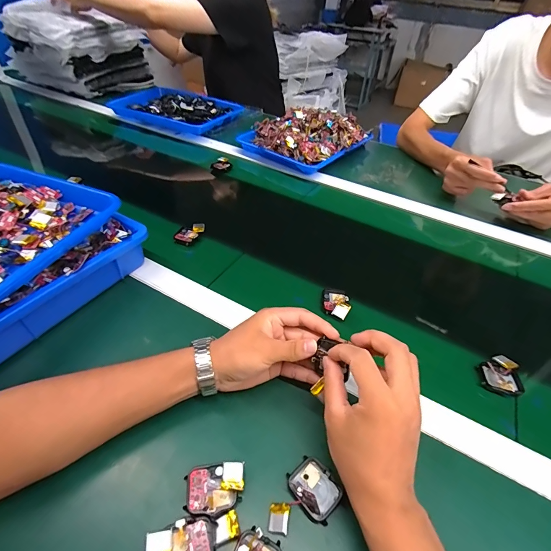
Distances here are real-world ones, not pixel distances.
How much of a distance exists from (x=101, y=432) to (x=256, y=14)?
3.791 ft

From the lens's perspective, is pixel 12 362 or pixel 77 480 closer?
pixel 77 480

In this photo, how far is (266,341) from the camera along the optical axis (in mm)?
324

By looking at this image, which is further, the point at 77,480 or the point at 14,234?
the point at 14,234

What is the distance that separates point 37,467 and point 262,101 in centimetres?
117.0

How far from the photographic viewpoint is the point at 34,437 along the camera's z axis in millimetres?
256

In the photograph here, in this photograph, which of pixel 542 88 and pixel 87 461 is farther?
pixel 542 88

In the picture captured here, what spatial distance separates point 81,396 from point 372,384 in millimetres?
248

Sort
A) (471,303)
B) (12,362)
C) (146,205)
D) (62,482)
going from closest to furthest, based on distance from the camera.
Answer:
(62,482) < (12,362) < (471,303) < (146,205)

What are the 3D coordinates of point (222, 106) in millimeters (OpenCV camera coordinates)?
(-153, -491, 937)

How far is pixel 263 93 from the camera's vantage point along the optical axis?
1.12 m

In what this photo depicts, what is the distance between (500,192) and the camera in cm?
62.4

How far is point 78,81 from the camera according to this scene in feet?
3.10

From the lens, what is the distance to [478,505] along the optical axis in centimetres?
29.4

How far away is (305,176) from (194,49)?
3.127ft

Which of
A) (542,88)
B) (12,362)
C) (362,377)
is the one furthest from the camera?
(542,88)

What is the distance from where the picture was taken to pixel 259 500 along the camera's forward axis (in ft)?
0.96

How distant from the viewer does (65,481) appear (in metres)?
0.29

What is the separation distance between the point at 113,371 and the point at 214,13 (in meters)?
1.02

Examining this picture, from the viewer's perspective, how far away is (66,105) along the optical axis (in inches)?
40.67

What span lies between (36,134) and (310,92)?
1133 millimetres

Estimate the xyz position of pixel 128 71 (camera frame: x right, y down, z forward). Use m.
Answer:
(-0.482, -0.669, 1.060)

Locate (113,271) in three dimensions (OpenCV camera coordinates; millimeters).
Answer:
(-217, -6, 435)
